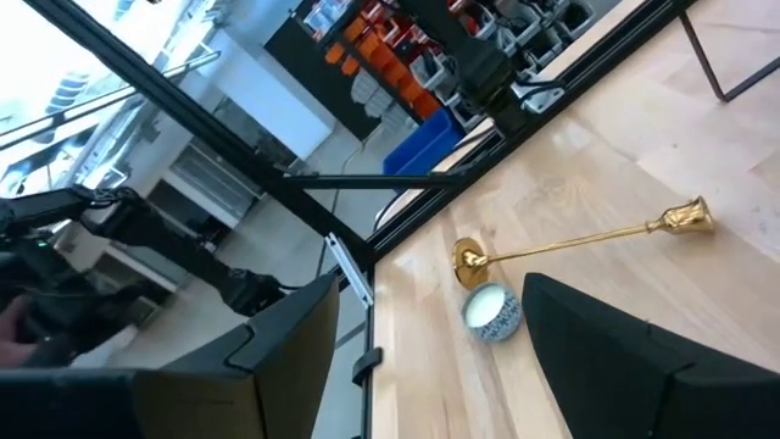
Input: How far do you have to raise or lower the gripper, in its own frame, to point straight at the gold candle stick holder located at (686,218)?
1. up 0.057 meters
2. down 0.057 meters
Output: 2
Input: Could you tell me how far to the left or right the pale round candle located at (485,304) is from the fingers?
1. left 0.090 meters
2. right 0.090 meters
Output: 2
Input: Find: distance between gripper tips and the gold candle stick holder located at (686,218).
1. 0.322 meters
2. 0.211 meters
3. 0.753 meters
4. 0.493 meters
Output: 1
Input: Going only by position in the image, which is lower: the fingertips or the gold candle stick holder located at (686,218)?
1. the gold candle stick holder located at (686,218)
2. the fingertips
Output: 2
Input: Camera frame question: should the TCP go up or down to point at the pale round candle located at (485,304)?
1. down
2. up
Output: 1
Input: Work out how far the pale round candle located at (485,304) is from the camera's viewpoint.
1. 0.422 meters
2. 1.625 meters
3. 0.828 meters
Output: 1
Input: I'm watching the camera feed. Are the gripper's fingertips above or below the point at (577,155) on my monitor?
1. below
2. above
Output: 1
